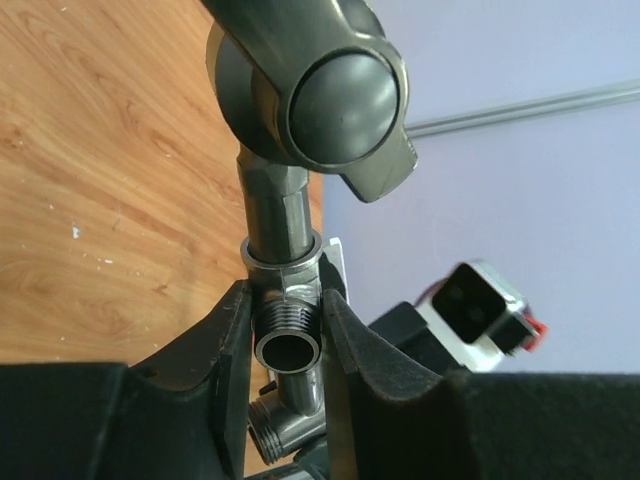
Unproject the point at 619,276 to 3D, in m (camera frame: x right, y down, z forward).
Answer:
(0.548, 0.067, 0.823)

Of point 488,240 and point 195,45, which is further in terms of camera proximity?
point 488,240

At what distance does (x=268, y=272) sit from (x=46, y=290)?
0.26 meters

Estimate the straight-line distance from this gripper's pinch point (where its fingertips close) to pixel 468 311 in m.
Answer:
0.17

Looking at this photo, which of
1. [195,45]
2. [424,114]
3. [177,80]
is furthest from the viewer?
[424,114]

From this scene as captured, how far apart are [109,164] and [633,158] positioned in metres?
0.95

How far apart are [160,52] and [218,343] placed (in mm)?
475

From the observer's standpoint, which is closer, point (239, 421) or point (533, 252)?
point (239, 421)

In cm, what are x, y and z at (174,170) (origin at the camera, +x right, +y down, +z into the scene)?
(-16.5, -7.8, 47.8)

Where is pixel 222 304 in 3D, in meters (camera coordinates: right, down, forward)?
(-0.028, 0.018, 0.122)

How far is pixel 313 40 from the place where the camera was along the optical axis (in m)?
0.08

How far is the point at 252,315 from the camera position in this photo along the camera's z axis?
5.25 inches

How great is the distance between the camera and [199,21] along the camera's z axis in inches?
22.06

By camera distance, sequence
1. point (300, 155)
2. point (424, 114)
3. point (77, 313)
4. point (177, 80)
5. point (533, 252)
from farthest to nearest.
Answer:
point (424, 114) > point (533, 252) > point (177, 80) > point (77, 313) > point (300, 155)

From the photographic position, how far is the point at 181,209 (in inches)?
18.94

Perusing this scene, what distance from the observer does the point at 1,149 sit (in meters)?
0.29

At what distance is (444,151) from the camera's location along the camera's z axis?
40.20 inches

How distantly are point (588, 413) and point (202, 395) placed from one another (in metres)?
0.05

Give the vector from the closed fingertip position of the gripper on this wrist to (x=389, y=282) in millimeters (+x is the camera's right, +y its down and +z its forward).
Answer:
(161, 74, 812)

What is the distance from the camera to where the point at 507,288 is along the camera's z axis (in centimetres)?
28.0

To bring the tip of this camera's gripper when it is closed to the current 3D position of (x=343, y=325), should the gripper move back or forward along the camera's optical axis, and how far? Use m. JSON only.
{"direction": "back", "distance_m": 0.043}

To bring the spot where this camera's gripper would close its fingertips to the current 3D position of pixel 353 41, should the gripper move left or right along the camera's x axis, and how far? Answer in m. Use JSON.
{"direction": "right", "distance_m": 0.018}

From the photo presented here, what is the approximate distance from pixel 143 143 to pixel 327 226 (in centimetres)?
66.1

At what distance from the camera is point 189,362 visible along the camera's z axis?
0.08 meters

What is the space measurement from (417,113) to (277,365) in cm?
97.4

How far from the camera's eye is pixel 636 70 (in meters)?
0.90

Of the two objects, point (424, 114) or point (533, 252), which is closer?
point (533, 252)
